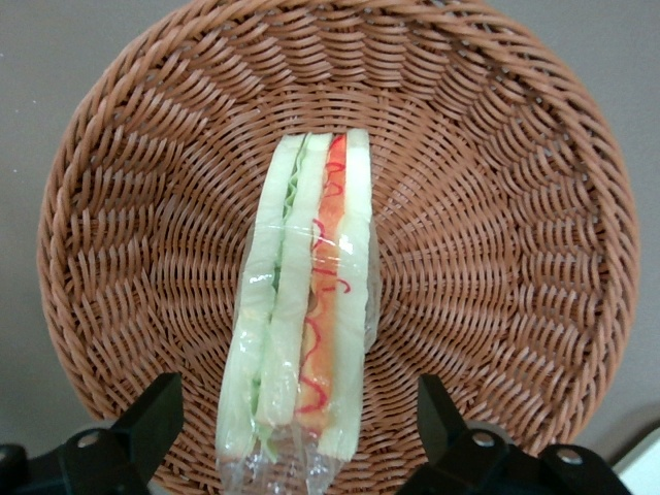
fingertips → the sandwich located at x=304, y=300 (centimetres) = 3.8
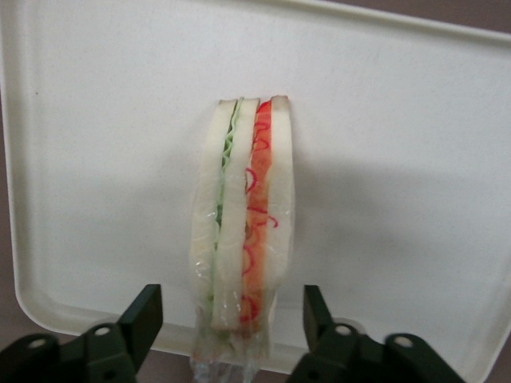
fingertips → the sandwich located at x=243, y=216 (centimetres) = 4.5
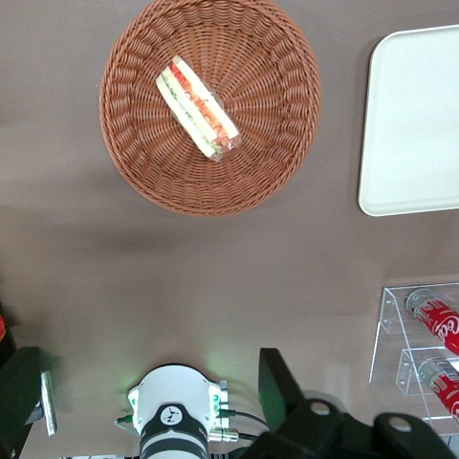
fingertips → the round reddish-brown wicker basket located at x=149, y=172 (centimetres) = 41.6
